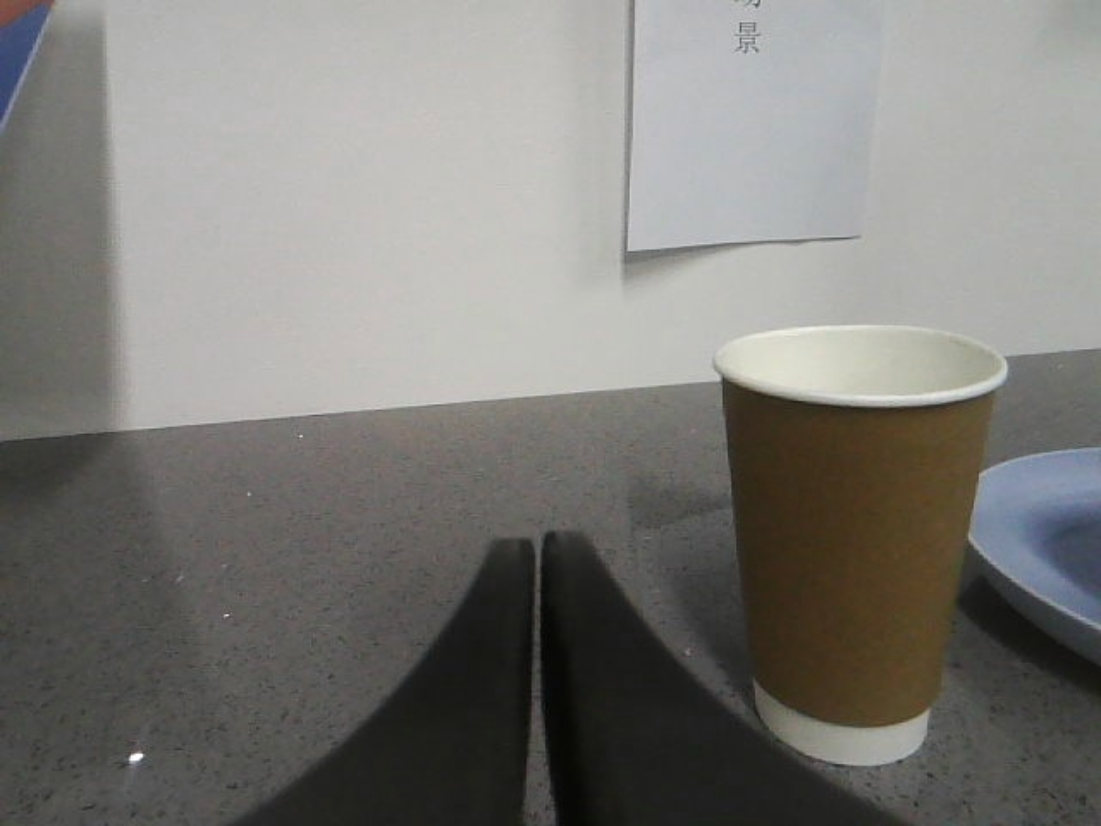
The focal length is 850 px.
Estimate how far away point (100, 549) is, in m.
0.447
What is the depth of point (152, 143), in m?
0.598
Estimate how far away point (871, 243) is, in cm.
69.9
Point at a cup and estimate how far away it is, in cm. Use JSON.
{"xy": [854, 536], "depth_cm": 25.4}
